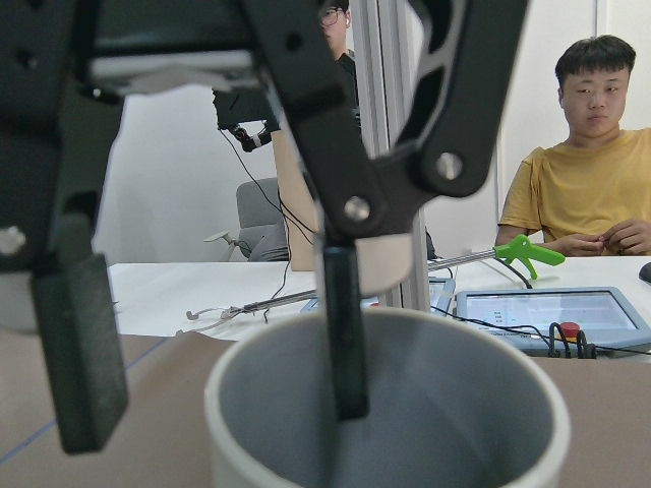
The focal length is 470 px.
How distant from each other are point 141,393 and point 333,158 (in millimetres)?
607

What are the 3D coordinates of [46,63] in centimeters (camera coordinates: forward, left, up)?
(7.9, 4.7, 3.0)

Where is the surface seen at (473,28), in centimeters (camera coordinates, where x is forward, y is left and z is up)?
(9.0, -2.8, 4.1)

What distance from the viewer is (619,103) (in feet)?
4.387

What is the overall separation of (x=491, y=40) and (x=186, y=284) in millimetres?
1346

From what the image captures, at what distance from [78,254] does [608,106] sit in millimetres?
1551

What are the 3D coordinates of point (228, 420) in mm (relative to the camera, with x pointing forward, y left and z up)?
(115, 24, -44)

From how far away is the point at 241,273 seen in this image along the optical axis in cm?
138.7

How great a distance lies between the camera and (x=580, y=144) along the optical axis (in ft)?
4.694

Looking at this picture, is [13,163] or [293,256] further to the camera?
[293,256]

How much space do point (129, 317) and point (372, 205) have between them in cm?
117.1

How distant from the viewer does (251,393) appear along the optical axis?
0.131 meters

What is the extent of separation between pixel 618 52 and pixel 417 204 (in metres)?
1.516

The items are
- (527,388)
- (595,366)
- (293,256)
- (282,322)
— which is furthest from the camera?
(293,256)

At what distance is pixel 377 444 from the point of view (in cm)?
15.2

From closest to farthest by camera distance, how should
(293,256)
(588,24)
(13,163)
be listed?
1. (13,163)
2. (293,256)
3. (588,24)

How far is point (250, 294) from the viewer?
3.944 feet

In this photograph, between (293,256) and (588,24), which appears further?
(588,24)

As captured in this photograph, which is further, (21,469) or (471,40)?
(21,469)

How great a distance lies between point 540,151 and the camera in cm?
151.8

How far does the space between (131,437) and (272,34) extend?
0.544 meters

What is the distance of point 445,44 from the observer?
0.311 feet

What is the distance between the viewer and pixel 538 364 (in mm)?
560
